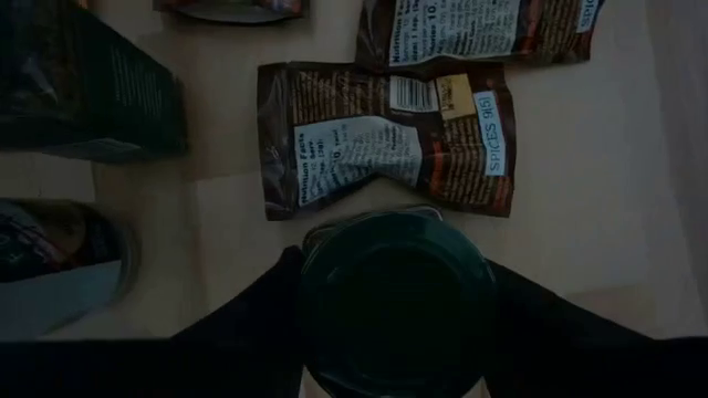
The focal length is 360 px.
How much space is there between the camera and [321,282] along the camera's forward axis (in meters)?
0.08

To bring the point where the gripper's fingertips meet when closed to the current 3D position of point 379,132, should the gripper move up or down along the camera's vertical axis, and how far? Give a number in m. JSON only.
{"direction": "up", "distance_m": 0.049}

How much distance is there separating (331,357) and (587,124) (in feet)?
0.59

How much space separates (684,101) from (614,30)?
0.169 feet

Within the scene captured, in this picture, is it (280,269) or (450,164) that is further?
(450,164)

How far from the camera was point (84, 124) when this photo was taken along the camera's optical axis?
115mm

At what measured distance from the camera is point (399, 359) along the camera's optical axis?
3.03 inches

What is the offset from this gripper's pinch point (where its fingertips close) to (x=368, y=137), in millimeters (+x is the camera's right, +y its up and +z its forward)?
(-5, 47, 54)

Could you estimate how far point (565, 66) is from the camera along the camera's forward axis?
0.606 feet

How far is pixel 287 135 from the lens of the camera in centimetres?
17.1

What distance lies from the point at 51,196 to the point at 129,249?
0.05 m

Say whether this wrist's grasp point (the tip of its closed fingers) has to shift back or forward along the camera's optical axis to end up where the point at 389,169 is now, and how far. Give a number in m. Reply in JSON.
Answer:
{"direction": "forward", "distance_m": 0.054}

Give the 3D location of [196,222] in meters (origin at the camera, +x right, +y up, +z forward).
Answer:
(-0.081, -0.012, 0.182)

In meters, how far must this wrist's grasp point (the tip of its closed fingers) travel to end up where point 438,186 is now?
0.07

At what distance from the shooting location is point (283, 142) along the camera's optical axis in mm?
171

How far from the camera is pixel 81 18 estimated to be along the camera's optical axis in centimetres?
11.5

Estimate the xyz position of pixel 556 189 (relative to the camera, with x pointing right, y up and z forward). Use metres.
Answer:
(0.104, 0.005, 0.184)

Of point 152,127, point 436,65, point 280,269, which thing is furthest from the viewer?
point 436,65

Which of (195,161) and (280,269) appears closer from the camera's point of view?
(280,269)

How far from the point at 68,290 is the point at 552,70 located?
24.4 cm

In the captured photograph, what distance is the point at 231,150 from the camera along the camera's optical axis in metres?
0.18

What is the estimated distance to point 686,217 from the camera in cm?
18.4

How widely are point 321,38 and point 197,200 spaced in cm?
10.4

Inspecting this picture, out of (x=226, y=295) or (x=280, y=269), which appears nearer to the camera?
(x=280, y=269)

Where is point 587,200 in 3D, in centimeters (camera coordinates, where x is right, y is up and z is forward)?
(12.0, 0.0, 18.4)

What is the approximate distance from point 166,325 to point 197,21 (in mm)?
156

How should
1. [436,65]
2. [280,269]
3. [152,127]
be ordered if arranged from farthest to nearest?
[436,65] → [152,127] → [280,269]
